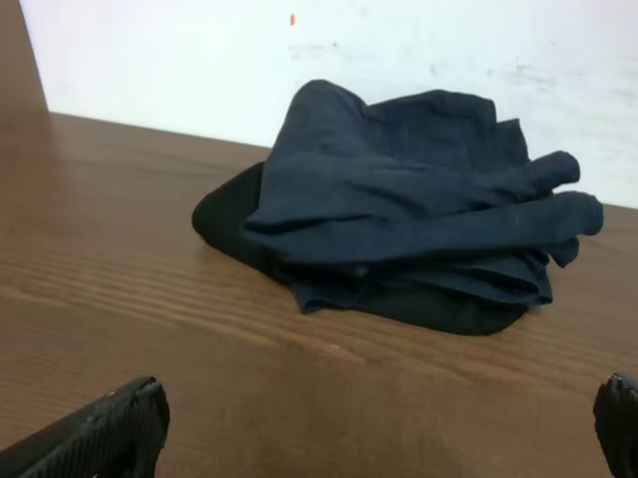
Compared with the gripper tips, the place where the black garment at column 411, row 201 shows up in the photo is higher.
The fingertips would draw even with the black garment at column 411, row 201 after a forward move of 226 mm.
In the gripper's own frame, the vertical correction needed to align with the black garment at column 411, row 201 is 45 mm down.
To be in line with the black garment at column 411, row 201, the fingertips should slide 19 mm to the right.
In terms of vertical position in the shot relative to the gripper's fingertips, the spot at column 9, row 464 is further down.
